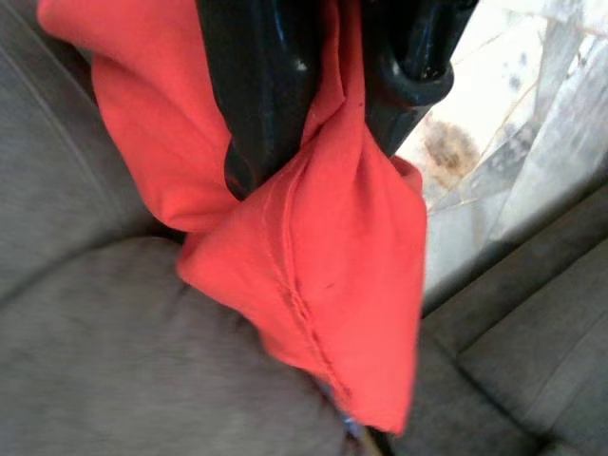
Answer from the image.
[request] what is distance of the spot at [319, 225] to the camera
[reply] Roughly 62 millimetres
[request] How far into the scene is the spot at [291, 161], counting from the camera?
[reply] Roughly 64 millimetres
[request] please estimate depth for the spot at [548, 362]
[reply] Roughly 681 millimetres
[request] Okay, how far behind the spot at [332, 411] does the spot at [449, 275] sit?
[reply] Roughly 767 millimetres
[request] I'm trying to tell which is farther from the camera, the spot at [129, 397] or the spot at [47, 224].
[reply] The spot at [47, 224]
